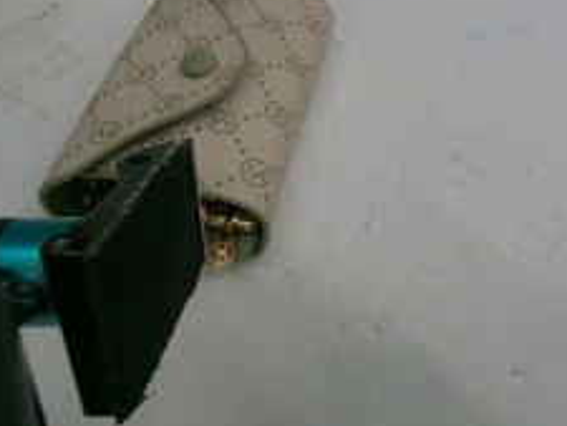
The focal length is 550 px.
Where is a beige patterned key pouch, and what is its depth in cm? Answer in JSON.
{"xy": [212, 74], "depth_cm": 15.6}
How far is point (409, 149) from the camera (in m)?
0.19
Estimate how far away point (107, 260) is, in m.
0.07
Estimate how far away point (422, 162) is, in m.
0.18
